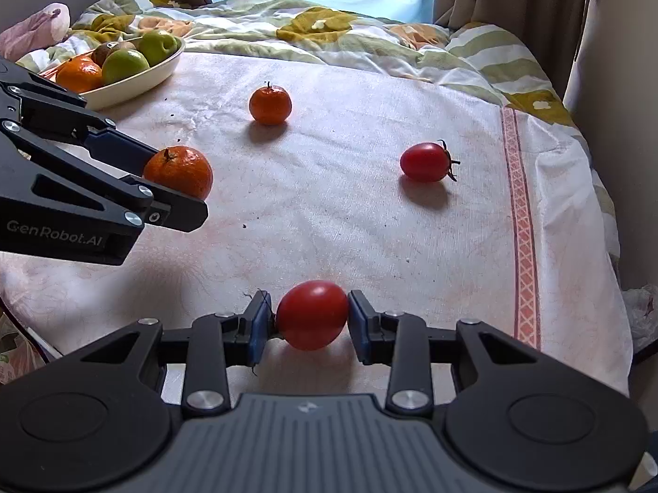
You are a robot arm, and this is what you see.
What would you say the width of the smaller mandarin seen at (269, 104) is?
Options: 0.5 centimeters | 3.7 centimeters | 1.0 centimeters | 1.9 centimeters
3.7 centimeters
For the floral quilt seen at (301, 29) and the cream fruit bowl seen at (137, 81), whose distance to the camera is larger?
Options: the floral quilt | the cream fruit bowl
the floral quilt
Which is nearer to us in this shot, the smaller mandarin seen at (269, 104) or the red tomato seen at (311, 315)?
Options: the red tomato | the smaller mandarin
the red tomato
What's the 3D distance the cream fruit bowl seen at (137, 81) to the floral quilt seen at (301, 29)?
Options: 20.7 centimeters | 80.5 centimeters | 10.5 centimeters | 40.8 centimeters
80.5 centimeters
